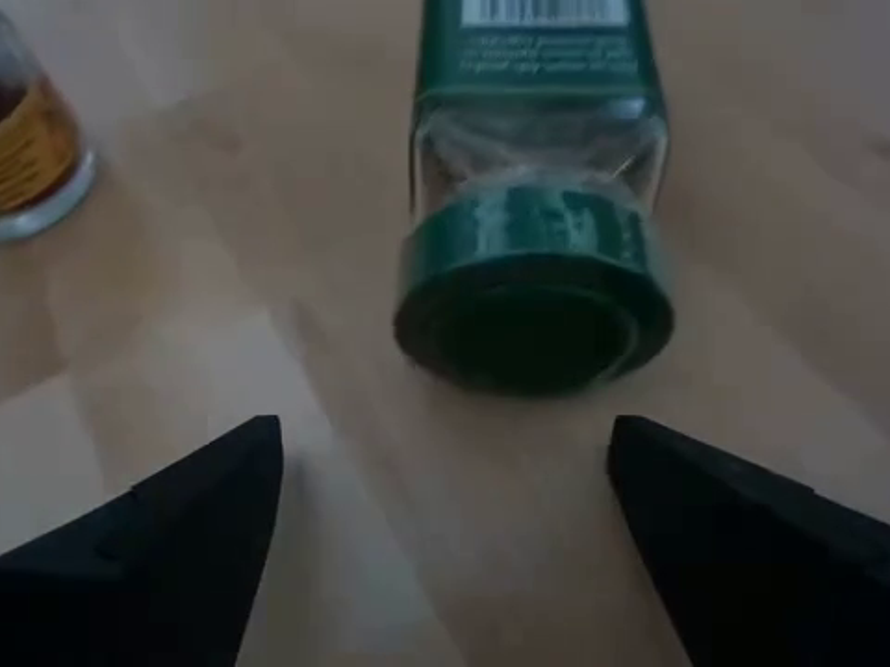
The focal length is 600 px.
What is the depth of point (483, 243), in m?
0.082
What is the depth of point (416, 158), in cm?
9.6
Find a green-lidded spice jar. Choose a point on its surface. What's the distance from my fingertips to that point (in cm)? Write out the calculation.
Where the fingertips would meet: at (448, 438), depth ≈ 10.9 cm
Green-lidded spice jar: at (536, 314), depth ≈ 8.8 cm
Ahead = object depth - fingertip depth = 8.8 - 10.9 = -2.1 cm
Right of the fingertips ≈ 1.1 cm
Down from the fingertips ≈ -2.2 cm
Distance = √(ahead² + right² + down²) = √((-2.1)² + 1.1² + (-2.2)²) = 3.2 cm
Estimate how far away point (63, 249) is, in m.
0.144
